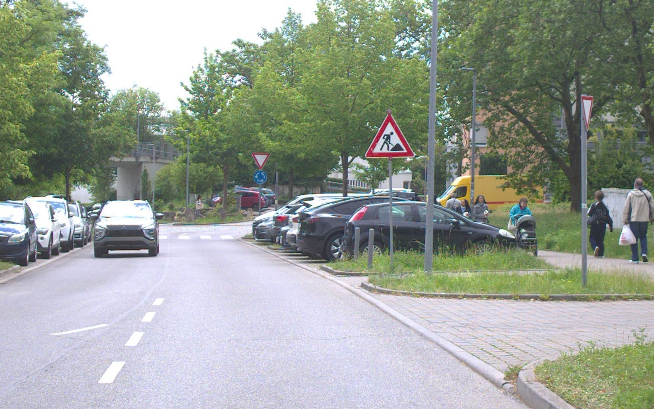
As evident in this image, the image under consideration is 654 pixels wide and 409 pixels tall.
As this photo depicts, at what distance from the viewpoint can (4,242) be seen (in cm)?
3140

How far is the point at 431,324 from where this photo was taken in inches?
629

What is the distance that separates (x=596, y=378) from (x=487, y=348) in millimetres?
3020

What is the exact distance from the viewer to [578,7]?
155 ft

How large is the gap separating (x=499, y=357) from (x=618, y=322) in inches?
177

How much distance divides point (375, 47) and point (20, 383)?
34.4m

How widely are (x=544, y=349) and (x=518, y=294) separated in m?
6.79

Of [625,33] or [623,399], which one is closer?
[623,399]

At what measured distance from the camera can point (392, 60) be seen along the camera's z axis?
44.3 meters

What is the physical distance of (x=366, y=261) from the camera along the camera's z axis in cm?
2919

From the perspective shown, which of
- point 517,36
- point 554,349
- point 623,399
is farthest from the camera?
point 517,36

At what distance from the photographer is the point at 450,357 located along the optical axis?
41.8 feet

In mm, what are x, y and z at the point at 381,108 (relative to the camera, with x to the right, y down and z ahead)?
(1698, -2977, 42678)

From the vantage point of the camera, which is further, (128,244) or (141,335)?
(128,244)

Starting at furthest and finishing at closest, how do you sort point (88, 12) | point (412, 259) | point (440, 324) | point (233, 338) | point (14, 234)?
point (88, 12) → point (14, 234) → point (412, 259) → point (440, 324) → point (233, 338)

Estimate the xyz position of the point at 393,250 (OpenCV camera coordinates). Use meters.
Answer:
(1.48, 1.02, 30.51)

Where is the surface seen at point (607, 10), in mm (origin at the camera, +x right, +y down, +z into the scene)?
(10366, -7111, 50541)

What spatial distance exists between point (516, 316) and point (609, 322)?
128cm

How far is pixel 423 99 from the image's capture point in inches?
1703

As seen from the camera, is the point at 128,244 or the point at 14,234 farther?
the point at 128,244

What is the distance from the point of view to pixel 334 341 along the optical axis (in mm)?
14339

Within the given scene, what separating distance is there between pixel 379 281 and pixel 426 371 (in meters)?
13.4

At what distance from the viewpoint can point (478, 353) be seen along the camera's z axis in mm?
12734
